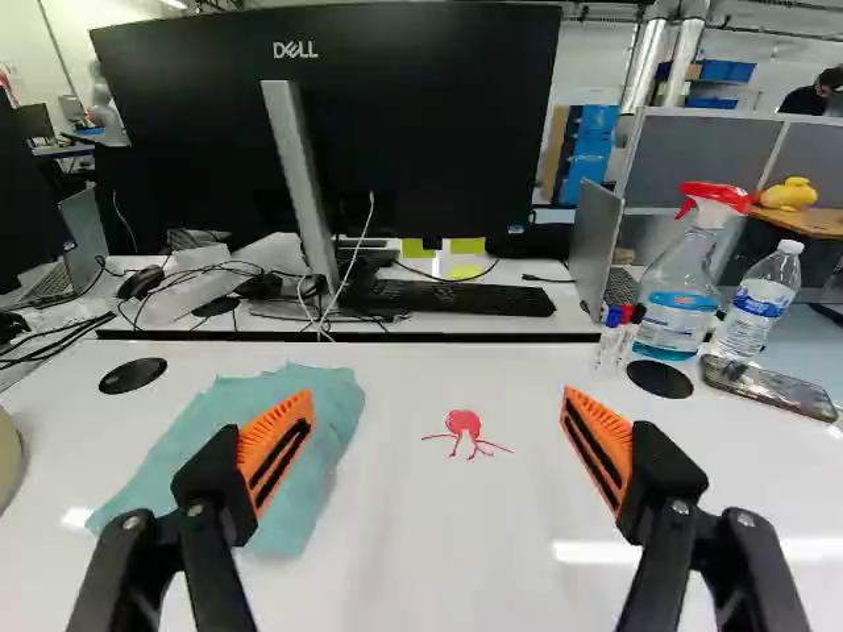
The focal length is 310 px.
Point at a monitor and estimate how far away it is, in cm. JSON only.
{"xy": [410, 119], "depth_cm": 52.0}
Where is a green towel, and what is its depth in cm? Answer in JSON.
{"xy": [316, 477], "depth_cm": 32.7}
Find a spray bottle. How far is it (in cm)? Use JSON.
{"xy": [675, 303], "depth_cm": 47.8}
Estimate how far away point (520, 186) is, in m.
0.60
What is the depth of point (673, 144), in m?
1.70
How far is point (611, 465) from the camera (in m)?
0.13
